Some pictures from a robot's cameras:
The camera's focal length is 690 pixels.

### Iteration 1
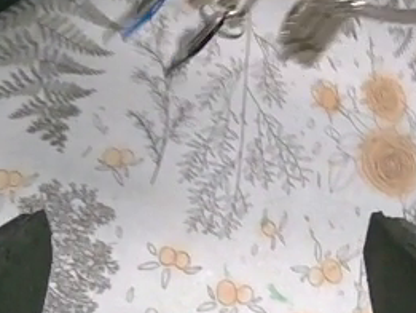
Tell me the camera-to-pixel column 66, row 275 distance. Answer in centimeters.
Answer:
35.0
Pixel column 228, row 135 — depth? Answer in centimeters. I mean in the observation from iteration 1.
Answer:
39.2

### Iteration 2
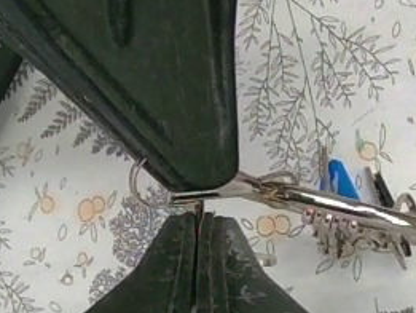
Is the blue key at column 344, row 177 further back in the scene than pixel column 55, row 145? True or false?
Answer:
false
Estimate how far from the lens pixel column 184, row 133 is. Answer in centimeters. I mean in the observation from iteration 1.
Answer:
38.6

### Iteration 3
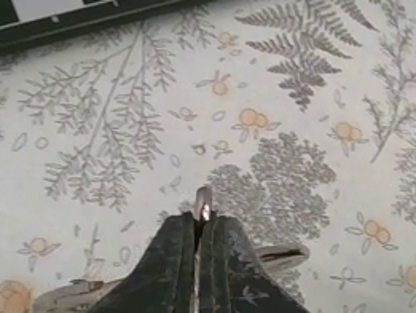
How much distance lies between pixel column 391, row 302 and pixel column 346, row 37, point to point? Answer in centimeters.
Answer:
16.7
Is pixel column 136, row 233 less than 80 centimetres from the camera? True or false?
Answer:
true

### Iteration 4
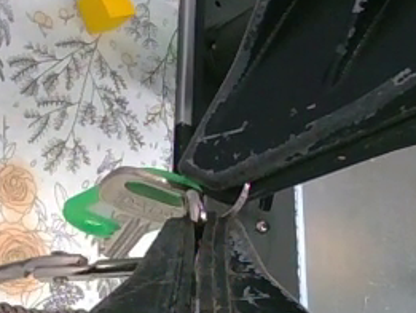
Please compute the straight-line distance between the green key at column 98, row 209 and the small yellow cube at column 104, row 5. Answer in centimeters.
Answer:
31.1
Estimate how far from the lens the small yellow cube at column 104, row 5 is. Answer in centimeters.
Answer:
46.0
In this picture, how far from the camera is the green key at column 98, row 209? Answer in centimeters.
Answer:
17.3

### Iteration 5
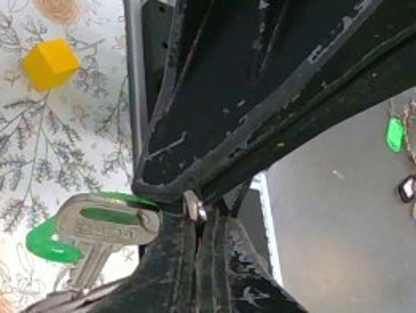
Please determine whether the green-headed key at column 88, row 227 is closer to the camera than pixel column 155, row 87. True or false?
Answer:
true
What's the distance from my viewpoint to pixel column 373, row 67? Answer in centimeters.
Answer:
15.6
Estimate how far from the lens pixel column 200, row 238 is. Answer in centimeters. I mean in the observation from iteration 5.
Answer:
12.5
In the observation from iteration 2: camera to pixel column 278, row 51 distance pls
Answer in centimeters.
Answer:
33.0
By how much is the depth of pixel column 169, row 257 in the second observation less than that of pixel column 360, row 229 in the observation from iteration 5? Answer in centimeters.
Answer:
54.0
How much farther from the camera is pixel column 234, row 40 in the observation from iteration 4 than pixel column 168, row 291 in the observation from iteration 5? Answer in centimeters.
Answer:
44.2
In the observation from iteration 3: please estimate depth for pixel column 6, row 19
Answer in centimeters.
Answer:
36.5
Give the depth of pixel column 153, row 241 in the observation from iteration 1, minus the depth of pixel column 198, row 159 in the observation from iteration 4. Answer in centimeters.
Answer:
21.3
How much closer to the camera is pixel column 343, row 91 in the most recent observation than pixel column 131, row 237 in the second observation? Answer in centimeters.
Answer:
19.1
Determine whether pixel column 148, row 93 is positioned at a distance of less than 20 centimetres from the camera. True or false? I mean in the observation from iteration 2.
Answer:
true
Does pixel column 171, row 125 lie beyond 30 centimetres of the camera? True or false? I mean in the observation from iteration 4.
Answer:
true
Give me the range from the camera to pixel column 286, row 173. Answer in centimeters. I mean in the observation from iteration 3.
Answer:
39.6
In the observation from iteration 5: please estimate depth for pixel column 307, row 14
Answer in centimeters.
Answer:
15.7
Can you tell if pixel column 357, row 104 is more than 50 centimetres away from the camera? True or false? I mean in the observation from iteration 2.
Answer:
false
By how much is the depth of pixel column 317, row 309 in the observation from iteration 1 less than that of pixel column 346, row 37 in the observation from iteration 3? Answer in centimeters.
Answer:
6.6
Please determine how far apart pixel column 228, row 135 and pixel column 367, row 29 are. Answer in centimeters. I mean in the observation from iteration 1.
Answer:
12.0
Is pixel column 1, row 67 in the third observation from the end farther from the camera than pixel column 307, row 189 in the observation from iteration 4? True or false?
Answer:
false
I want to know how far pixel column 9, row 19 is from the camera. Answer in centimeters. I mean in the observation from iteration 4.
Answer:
43.1
